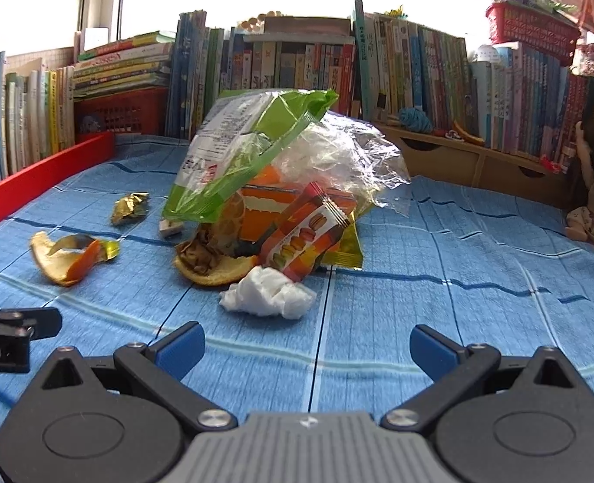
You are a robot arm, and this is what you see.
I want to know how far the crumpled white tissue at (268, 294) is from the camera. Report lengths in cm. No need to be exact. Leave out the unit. 22
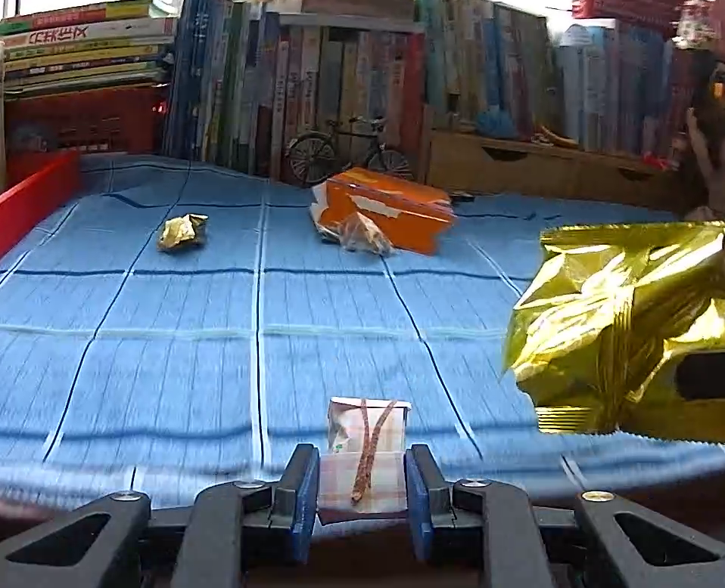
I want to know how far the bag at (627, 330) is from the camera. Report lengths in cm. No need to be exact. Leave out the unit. 22
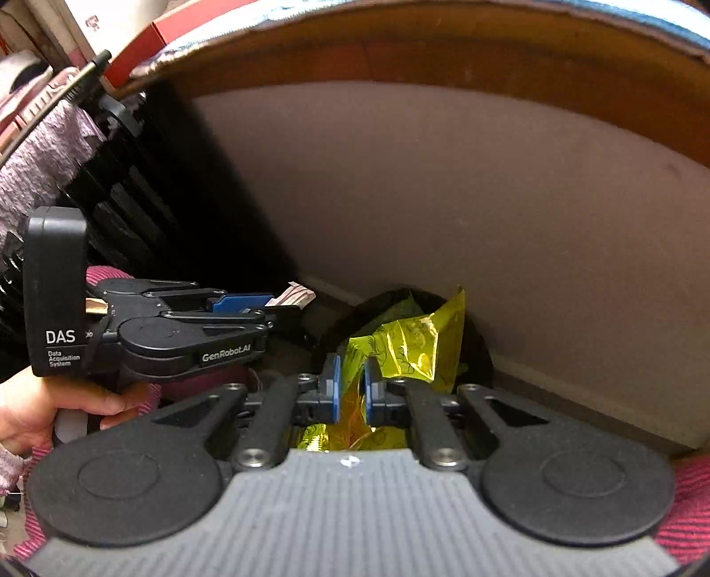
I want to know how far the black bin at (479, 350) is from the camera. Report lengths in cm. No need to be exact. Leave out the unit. 45
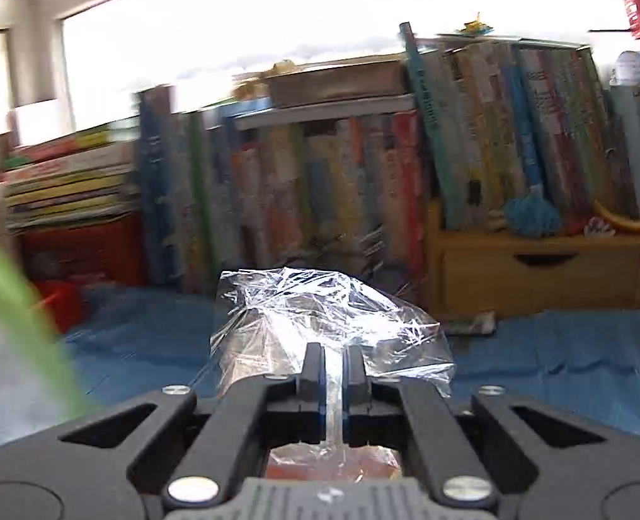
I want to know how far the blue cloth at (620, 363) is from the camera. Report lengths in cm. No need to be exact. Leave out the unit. 37
